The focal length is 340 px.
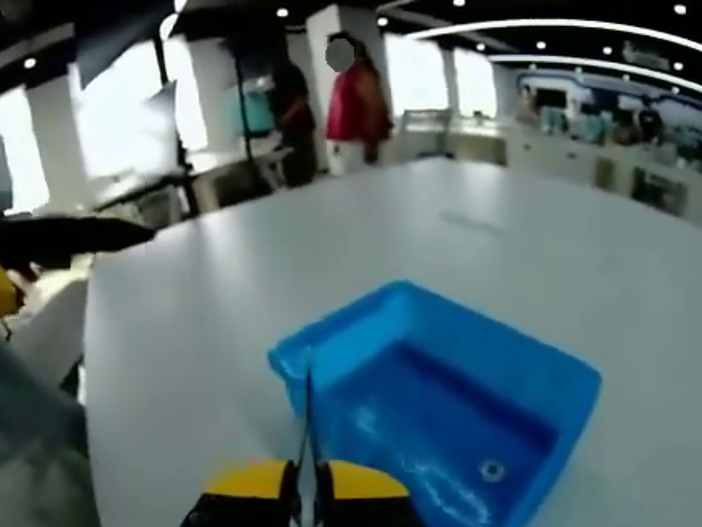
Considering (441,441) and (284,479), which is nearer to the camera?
(284,479)

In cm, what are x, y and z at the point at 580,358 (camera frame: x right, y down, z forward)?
(19.7, 7.3, 23.2)

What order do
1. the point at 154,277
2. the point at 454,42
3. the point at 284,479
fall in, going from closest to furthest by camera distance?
the point at 284,479
the point at 154,277
the point at 454,42

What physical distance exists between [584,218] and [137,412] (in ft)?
2.432

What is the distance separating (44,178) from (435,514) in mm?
4514

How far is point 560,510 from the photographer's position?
124mm

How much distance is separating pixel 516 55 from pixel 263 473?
22.654 feet

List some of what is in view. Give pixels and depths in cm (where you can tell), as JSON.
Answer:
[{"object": "container", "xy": [446, 414], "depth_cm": 20.1}, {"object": "tweezers", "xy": [310, 420]}]

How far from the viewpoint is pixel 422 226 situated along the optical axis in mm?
533

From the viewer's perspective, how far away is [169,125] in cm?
73.6

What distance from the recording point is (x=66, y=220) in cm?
17.5

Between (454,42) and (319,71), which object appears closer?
(319,71)

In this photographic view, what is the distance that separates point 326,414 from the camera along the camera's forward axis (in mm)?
166

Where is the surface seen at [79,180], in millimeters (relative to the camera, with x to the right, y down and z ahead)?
(-3089, -1071, 2947)

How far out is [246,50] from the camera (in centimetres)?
152.8

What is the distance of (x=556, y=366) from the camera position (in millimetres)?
166

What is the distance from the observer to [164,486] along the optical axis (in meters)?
0.154

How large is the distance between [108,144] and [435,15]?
4.493 m
